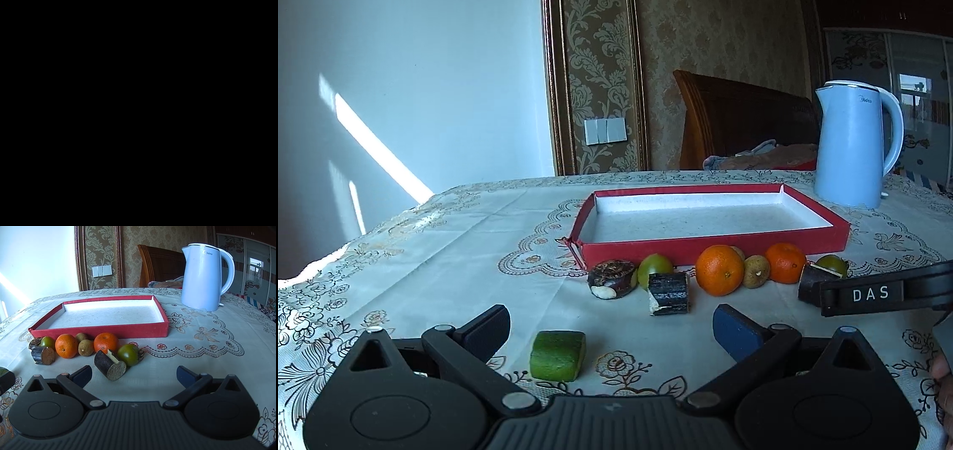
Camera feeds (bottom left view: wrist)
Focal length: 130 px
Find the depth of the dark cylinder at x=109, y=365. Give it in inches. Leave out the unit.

6.1

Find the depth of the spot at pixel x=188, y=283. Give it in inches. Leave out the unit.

15.4

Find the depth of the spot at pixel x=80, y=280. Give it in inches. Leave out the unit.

34.6

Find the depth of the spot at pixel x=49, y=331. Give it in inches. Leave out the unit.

9.1

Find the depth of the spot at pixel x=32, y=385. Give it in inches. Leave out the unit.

2.4

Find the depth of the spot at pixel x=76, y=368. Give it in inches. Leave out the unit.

7.4

